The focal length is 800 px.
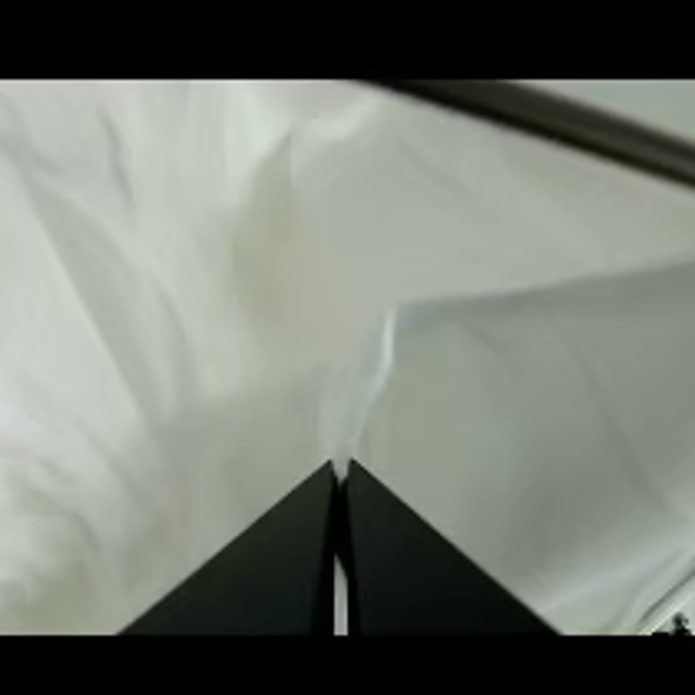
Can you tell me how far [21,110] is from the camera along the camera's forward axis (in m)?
0.196

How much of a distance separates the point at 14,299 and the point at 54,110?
1.95 inches

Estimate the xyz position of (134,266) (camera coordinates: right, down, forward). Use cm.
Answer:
(-5.9, -2.3, 21.9)

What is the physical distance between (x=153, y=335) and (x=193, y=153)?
0.178 feet

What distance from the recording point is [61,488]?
0.692 ft

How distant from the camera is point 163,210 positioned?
22.5 cm

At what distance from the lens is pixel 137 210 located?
8.63 inches

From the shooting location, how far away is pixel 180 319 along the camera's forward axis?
0.761 ft

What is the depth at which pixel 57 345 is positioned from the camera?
202mm

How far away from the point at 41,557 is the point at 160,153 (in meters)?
0.116

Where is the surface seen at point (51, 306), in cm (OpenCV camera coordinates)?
(-7.6, -1.1, 20.1)

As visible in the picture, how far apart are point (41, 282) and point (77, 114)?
0.149 feet

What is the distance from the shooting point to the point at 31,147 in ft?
0.651

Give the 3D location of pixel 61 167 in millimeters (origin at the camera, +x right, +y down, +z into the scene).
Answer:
(-74, -47, 204)

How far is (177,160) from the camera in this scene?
0.227 m

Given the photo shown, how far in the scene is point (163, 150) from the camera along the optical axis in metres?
0.224

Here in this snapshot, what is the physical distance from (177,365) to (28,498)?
0.055m

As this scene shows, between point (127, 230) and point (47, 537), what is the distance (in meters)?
0.086
